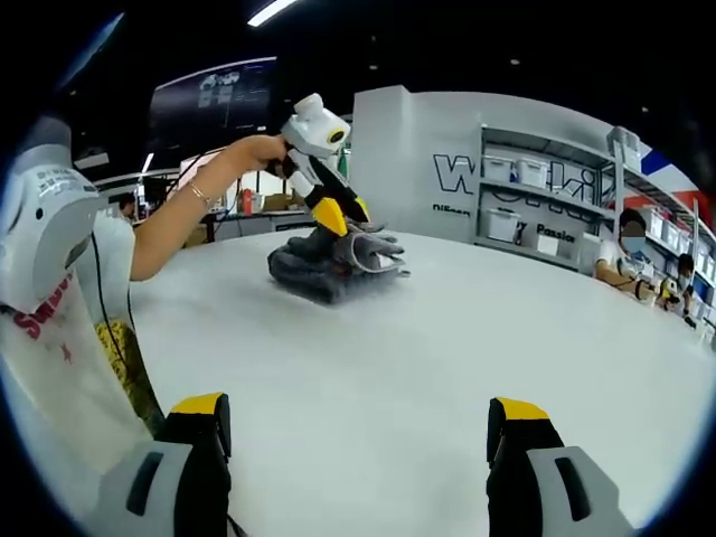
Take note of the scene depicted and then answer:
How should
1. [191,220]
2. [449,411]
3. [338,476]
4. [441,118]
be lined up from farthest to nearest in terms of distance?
[441,118], [191,220], [449,411], [338,476]

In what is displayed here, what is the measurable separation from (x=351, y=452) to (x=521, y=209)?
2712 millimetres

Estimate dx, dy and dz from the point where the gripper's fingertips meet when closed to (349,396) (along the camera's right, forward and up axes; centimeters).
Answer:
(-1.9, 3.5, -2.6)

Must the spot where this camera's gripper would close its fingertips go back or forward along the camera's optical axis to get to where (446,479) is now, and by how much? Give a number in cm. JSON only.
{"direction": "back", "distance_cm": 3.4}

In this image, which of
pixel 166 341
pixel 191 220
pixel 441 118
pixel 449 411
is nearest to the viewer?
pixel 449 411

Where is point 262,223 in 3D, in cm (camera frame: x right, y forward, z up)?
(-97.0, 215.0, 64.4)

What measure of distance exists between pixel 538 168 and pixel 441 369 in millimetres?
2170

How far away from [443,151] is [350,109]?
5.838 feet

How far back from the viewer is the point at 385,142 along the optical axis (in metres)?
2.530

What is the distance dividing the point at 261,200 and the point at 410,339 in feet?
10.144

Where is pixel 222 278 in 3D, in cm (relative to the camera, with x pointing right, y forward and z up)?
(-26.7, 40.2, 1.9)

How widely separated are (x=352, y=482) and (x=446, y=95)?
3.278 metres

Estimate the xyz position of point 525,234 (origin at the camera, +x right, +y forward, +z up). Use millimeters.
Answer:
(1746, 1995, 563)

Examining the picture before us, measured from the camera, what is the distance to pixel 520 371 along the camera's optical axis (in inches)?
7.13

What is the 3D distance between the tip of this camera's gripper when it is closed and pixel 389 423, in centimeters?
3.9

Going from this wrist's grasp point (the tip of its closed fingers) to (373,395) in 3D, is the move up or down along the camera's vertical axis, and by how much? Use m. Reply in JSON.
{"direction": "down", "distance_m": 0.026}

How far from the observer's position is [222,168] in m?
0.260

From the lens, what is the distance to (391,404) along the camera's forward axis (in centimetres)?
15.6

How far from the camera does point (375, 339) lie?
0.794 feet

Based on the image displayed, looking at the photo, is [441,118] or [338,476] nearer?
[338,476]

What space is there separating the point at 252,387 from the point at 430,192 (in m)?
2.725

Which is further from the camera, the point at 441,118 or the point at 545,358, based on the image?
the point at 441,118

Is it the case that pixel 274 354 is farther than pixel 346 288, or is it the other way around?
pixel 346 288

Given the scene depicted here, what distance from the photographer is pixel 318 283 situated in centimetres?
33.8

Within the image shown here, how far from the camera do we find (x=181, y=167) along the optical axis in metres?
0.729

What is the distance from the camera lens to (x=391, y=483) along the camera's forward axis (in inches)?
3.73

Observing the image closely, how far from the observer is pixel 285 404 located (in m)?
0.149
